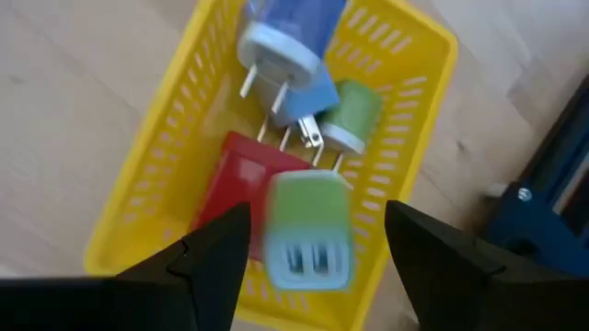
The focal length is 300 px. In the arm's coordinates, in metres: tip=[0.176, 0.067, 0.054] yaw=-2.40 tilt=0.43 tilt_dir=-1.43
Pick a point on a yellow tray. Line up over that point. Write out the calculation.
Yellow tray: at (409, 55)
Where the gripper would land: (321, 213)
Gap right in the image ≈ 0.060 m
Gap up in the image ≈ 0.075 m
Image right, in the arm's axes = (cos(yaw), sin(yaw)) = (cos(-2.40), sin(-2.40)) = (-0.737, -0.675)
Image up, in the arm's axes = (-sin(yaw), cos(yaw)) = (0.675, -0.737)
Move = gap right · image right + gap up · image up = 0.060 · (-0.737, -0.675) + 0.075 · (0.675, -0.737) = (0.006, -0.096) m
New position = tip + move = (0.176, 0.067) + (0.006, -0.096) = (0.182, -0.029) m
Distance to move = √(0.006² + (-0.096)²) = 0.096 m
Lined up to begin with (within 0.02 m)? 0.096 ≥ 0.02, so no
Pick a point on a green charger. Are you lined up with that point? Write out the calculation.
Green charger: at (312, 232)
Where the gripper would land: (321, 213)
Gap right in the image ≈ -0.004 m
Gap up in the image ≈ -0.006 m
Image right, in the arm's axes = (cos(yaw), sin(yaw)) = (cos(-2.40), sin(-2.40)) = (-0.737, -0.675)
Image up, in the arm's axes = (-sin(yaw), cos(yaw)) = (0.675, -0.737)
Move = gap right · image right + gap up · image up = -0.004 · (-0.737, -0.675) + (-0.006) · (0.675, -0.737) = (-0.001, 0.007) m
New position = tip + move = (0.176, 0.067) + (-0.001, 0.007) = (0.175, 0.074) m
Distance to move = √((-0.001)² + 0.007²) = 0.007 m
Lined up (within 0.02 m)? 0.007 < 0.02, so yes
